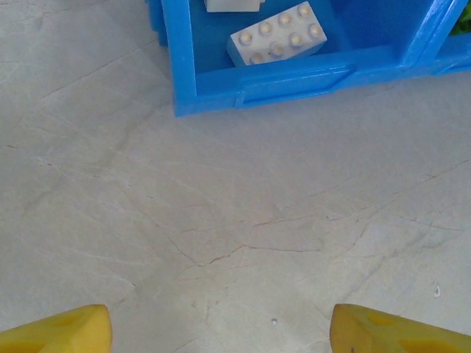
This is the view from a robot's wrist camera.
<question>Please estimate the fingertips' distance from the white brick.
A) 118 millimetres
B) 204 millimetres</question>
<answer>B</answer>
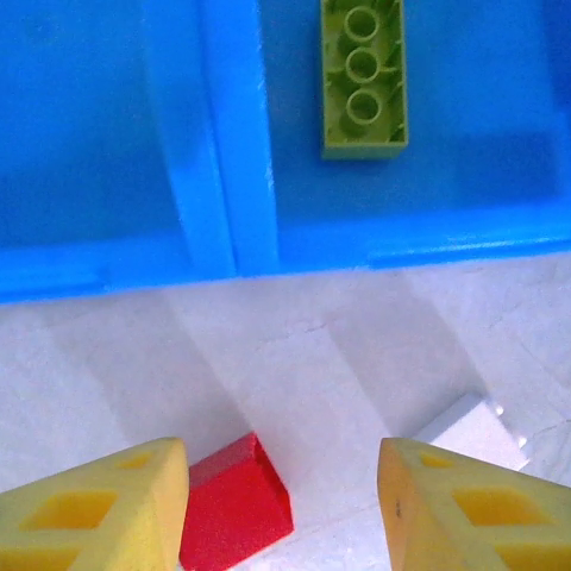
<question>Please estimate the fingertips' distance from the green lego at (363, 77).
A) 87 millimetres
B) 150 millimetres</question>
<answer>B</answer>
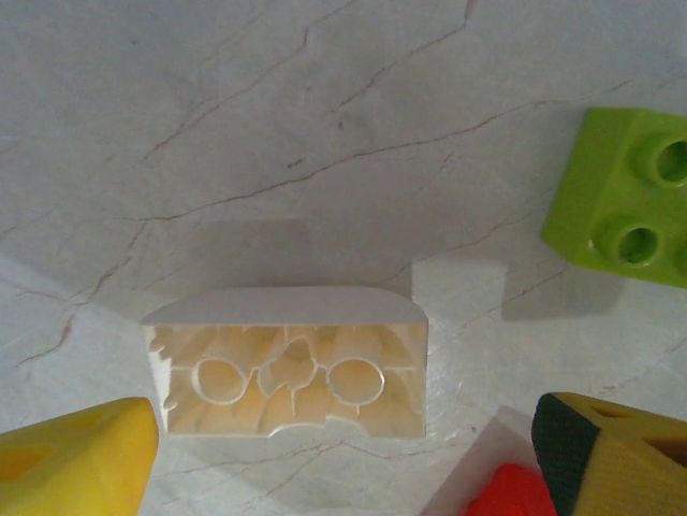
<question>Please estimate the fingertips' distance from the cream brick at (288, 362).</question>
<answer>19 millimetres.</answer>
